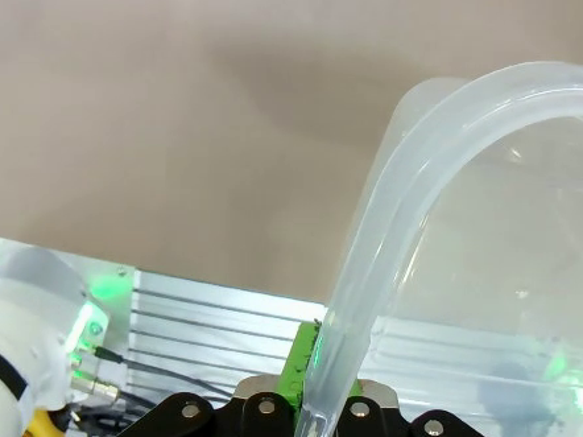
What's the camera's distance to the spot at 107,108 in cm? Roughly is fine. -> ~33 cm
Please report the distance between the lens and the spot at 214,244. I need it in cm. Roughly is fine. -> ~37 cm
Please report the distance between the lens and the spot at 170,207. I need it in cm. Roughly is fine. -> ~36 cm
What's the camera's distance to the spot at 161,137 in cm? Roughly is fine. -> ~34 cm
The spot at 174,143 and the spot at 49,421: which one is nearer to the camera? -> The spot at 174,143
